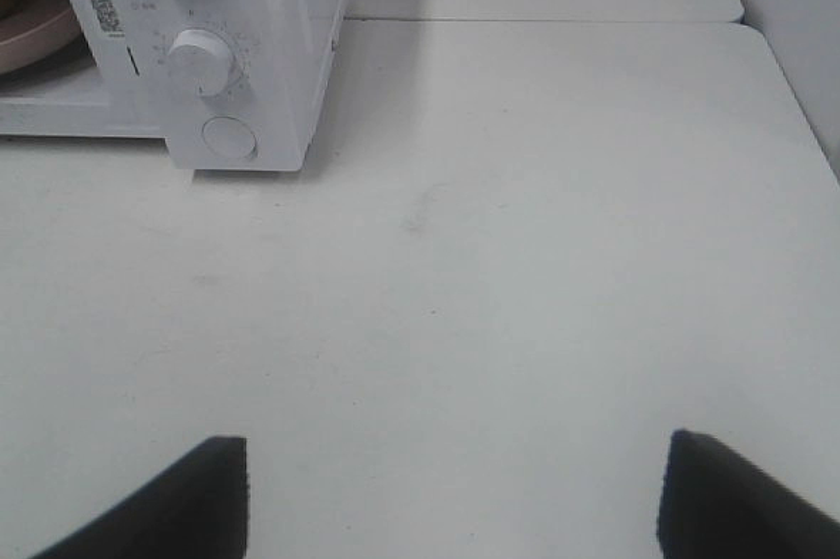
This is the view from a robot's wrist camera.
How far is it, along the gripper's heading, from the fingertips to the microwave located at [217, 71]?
In the gripper's forward direction, the gap from the tips to the microwave located at [217, 71] measures 36.5 cm.
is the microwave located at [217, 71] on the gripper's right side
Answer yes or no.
no
